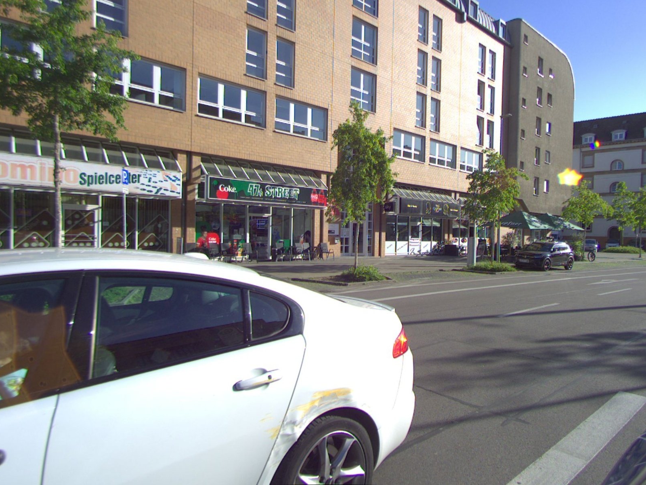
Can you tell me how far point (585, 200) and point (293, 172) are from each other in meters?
21.8

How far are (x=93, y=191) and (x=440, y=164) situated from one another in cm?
2189

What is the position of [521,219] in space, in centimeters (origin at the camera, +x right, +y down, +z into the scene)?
(1359, -152, 2722)

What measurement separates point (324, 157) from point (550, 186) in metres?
28.4

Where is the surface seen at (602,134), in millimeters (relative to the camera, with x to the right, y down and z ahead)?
(42410, -15775, 59996)

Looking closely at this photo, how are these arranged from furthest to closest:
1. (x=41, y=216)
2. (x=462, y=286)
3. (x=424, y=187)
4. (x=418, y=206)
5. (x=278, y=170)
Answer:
1. (x=424, y=187)
2. (x=418, y=206)
3. (x=278, y=170)
4. (x=41, y=216)
5. (x=462, y=286)

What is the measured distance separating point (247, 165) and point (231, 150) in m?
1.60

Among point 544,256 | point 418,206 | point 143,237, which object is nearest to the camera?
point 143,237

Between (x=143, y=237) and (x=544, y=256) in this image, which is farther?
(x=544, y=256)

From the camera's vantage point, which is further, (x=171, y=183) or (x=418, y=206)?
(x=418, y=206)

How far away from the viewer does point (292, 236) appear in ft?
80.3

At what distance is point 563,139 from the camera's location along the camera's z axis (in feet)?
133

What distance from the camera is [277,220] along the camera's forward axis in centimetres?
2112

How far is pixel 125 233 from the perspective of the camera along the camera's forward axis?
16322mm

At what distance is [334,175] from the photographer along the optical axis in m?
15.6

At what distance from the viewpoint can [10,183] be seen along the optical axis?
12.9 metres

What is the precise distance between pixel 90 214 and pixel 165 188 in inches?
115

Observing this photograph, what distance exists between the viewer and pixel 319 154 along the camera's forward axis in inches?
841

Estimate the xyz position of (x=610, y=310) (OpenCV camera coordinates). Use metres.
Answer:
(6.39, 1.45, 8.84)

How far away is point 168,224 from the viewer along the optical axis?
56.7 ft

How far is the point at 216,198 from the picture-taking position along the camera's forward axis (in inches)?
682

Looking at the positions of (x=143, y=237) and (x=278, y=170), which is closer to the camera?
(x=143, y=237)

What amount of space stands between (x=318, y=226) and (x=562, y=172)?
3162 centimetres
